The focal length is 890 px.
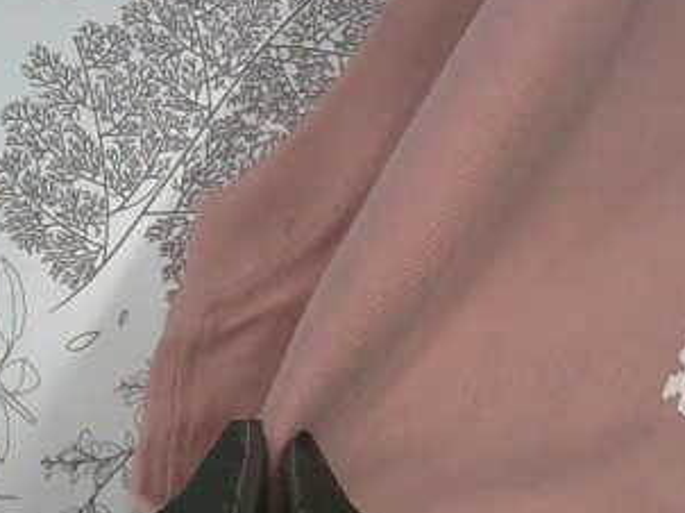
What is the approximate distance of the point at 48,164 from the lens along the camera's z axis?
21.4cm

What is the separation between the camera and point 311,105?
0.750ft

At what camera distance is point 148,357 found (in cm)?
21.8

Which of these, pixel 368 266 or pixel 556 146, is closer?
pixel 368 266

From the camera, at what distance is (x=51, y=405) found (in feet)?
0.698

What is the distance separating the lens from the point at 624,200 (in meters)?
0.195

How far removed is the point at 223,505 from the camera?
103 millimetres

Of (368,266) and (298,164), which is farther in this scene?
(298,164)

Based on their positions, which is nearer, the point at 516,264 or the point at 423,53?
the point at 516,264

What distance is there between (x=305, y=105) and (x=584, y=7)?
2.94 inches

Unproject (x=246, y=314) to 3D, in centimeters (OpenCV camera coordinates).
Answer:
(-2.1, 1.3, 19.5)

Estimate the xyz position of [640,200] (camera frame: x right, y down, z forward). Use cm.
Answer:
(6.4, -1.1, 19.7)

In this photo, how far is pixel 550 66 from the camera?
0.179 m

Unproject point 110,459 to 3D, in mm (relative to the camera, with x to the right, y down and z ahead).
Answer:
(-58, 51, 216)

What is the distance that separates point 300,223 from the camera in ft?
0.674

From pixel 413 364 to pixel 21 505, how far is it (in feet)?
0.356

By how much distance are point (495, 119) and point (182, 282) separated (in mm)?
86

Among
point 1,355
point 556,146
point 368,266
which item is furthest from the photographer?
point 1,355

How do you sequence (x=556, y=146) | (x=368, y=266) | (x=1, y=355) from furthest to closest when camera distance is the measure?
(x=1, y=355) → (x=556, y=146) → (x=368, y=266)

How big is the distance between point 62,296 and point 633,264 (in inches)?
5.20

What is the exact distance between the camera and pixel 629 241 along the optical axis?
0.195m

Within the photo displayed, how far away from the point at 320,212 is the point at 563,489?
0.081 meters
